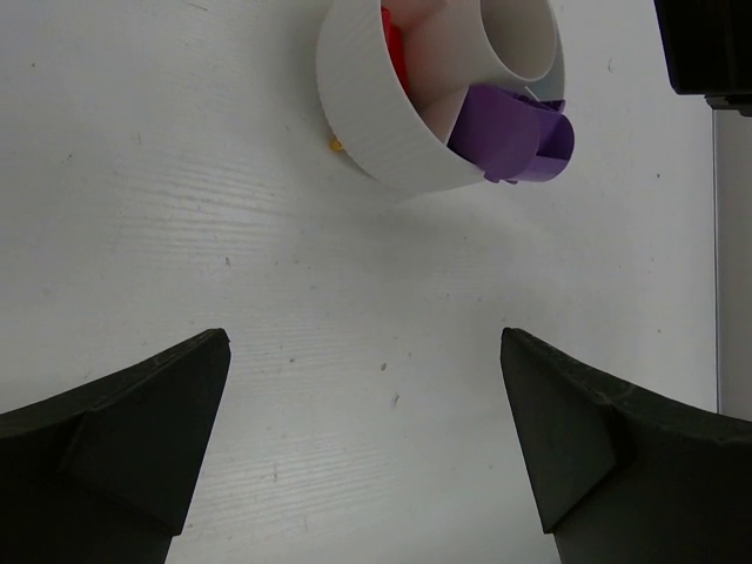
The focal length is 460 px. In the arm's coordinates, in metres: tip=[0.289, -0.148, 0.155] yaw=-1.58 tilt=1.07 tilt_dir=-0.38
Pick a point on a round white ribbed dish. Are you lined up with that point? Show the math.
Round white ribbed dish: pixel (371, 116)
Where the gripper would land if it went straight down: (233, 331)
Error right in the picture: about 0.054 m
Error up in the picture: about 0.118 m
Picture right, in the arm's axes = (cos(yaw), sin(yaw)) = (cos(-1.58), sin(-1.58)) = (-0.009, -1.000)
Picture up, in the arm's axes = (-sin(yaw), cos(yaw)) = (1.000, -0.009)
Move = error right * picture right + error up * picture up = 0.054 * (-0.009, -1.000) + 0.118 * (1.000, -0.009) = (0.118, -0.055) m
New position = tip + move = (0.289, -0.148) + (0.118, -0.055) = (0.407, -0.203) m
Distance to move = sqrt(0.118^2 + (-0.055)^2) = 0.130 m
Lined up (within 0.02 m)? 0.130 >= 0.02, so no
